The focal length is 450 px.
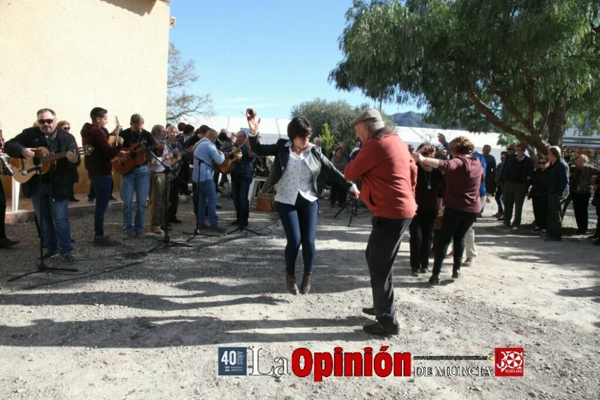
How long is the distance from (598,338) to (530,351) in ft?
2.96

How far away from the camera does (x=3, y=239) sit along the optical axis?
634cm

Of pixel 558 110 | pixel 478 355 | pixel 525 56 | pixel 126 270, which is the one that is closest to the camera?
pixel 478 355

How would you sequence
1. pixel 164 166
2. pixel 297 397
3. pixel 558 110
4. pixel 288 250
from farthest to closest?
pixel 558 110 → pixel 164 166 → pixel 288 250 → pixel 297 397

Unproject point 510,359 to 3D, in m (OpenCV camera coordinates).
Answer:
(1.71, 1.30, 3.63)

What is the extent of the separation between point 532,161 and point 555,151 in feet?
4.41

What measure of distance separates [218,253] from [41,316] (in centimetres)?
286

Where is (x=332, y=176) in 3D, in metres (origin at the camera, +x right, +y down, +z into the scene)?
(0.35, -0.25, 4.82)

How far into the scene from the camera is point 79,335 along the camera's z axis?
3.70 m

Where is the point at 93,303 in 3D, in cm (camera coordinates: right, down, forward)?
(-203, 102, 439)

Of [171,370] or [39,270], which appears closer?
[171,370]

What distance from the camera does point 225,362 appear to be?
3334 millimetres

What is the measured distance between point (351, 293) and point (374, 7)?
9051 millimetres

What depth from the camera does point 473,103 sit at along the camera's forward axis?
40.6 feet

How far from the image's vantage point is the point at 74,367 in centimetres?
319

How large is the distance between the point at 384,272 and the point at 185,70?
3033 cm

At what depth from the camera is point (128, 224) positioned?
24.1ft

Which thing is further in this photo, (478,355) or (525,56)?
(525,56)

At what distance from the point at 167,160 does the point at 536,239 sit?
24.3 ft

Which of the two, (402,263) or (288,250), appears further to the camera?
(402,263)

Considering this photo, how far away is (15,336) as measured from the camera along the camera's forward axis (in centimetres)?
363

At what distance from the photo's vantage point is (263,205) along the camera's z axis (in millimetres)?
11180

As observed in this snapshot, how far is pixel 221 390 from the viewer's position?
3.00 meters
